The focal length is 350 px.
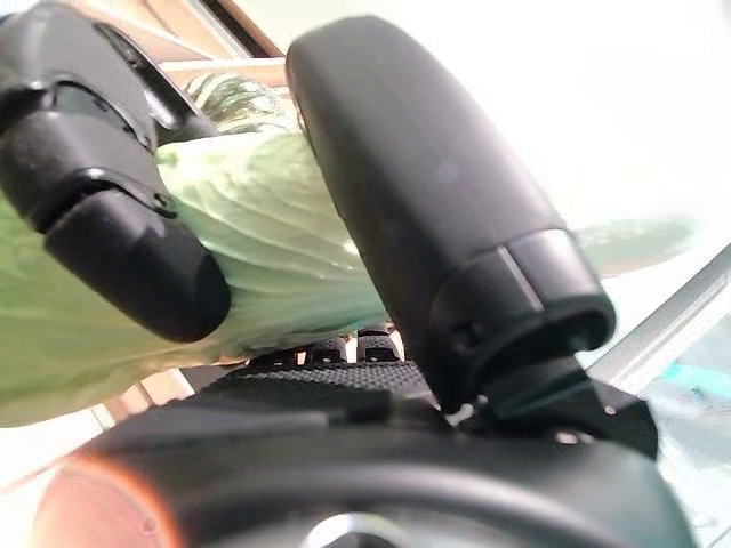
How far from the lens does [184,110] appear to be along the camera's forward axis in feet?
0.509

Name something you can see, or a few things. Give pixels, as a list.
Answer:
- leaves [275,244]
